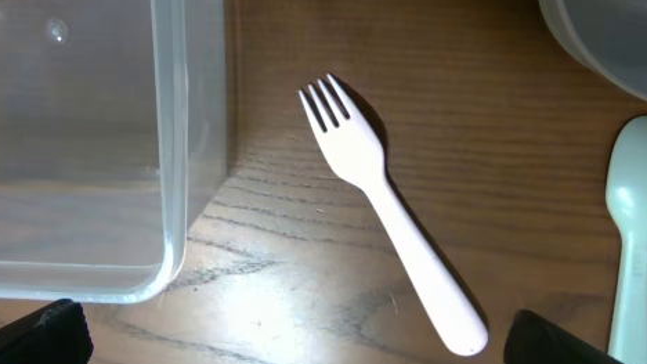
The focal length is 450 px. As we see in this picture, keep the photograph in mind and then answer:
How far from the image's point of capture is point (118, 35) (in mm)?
212

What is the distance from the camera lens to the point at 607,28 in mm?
202

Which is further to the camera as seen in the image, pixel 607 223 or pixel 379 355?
pixel 379 355

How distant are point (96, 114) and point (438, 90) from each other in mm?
171

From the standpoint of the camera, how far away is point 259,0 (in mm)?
207

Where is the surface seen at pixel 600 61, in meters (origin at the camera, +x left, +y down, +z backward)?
(-0.120, -0.052, -0.202)

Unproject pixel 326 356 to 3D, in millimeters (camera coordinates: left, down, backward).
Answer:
(-1, 96, -247)

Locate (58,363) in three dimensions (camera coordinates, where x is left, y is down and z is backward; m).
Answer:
(0.051, 0.035, -0.082)

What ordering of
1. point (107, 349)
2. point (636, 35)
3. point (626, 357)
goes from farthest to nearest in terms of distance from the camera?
point (107, 349), point (626, 357), point (636, 35)

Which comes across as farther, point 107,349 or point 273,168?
point 107,349

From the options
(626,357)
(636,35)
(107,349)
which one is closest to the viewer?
(636,35)

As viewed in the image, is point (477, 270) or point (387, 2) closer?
point (387, 2)

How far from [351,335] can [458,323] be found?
55mm

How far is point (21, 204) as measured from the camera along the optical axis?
236 mm

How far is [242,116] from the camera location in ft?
0.722

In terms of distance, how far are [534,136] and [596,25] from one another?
53 millimetres

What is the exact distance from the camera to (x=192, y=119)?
0.728 feet

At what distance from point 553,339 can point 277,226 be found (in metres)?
0.163

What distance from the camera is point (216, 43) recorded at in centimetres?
21.2

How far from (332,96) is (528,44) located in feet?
0.295

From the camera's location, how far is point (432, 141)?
0.715ft

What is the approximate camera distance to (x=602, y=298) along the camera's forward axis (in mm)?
230

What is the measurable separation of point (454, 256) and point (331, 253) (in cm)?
6.1
